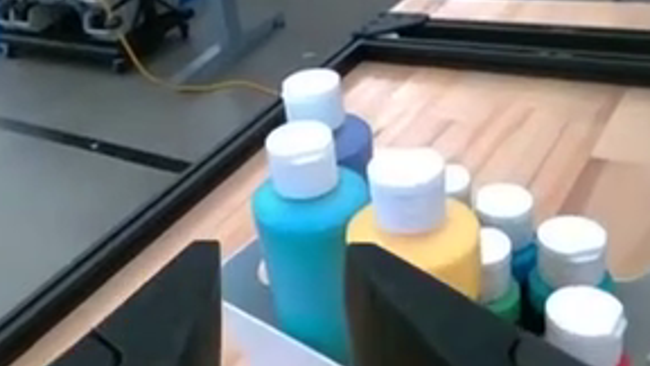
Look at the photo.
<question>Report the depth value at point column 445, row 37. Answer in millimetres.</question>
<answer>769</answer>
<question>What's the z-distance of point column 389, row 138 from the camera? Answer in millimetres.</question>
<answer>624</answer>
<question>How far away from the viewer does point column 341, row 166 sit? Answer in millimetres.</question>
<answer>335</answer>
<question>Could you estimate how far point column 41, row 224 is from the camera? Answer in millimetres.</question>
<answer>2129</answer>
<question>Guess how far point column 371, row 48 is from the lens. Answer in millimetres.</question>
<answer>759</answer>
